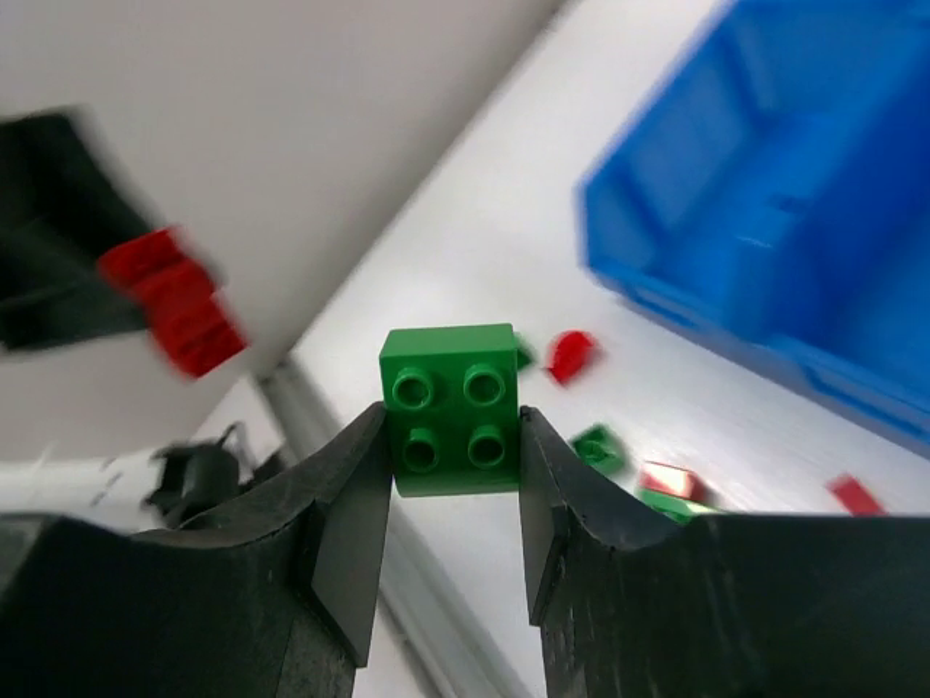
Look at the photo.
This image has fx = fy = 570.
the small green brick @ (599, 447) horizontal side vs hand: Right
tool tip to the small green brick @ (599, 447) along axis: 13 cm
